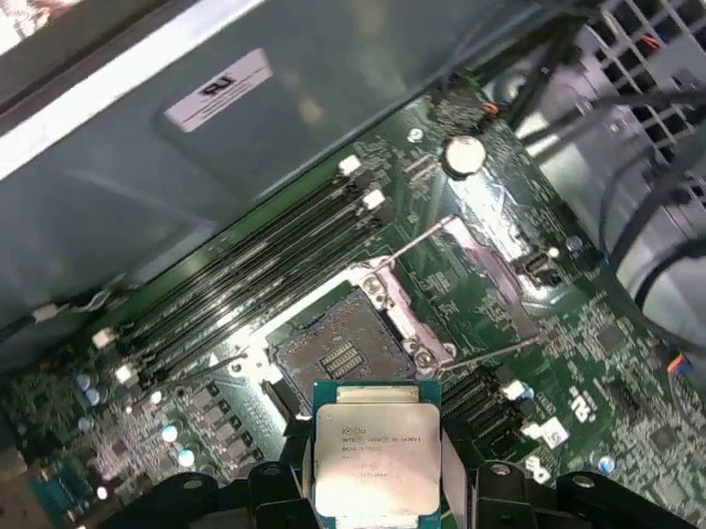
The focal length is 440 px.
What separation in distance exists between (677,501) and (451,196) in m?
0.20

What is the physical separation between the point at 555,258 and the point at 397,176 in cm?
9.3

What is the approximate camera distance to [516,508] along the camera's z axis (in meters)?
0.09

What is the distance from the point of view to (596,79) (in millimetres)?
244

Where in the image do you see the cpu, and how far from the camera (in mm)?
(377, 454), 149 mm

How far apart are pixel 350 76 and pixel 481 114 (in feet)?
0.32

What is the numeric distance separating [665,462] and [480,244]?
5.90 inches

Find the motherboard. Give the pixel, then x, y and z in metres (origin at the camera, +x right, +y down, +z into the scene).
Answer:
(502, 280), at (0.079, 0.005, 0.228)

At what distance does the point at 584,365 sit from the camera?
8.97 inches

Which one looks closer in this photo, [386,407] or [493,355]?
[386,407]

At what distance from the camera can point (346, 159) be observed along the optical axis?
0.21 meters

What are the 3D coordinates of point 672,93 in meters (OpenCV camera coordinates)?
(0.155, -0.086, 0.209)

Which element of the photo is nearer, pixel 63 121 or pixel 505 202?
pixel 63 121

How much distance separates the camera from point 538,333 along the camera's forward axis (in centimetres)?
22.7

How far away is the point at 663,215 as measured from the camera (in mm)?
243

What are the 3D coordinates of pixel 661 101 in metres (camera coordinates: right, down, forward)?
(0.154, -0.084, 0.215)

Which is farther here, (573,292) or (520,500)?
(573,292)

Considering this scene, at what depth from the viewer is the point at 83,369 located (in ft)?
0.75

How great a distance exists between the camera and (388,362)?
0.23 m
